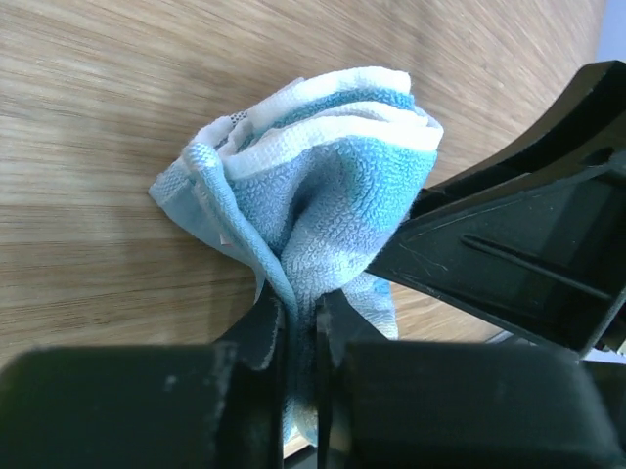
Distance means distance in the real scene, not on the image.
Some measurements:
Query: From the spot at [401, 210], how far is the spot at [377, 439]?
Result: 87 mm
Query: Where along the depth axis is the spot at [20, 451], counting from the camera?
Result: 28 mm
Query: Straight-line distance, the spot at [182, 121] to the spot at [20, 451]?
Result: 118 mm
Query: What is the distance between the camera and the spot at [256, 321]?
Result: 95 mm
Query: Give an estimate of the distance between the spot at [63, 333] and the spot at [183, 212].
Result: 50 mm
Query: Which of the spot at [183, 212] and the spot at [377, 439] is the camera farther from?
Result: The spot at [183, 212]
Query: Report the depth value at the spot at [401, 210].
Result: 112 mm
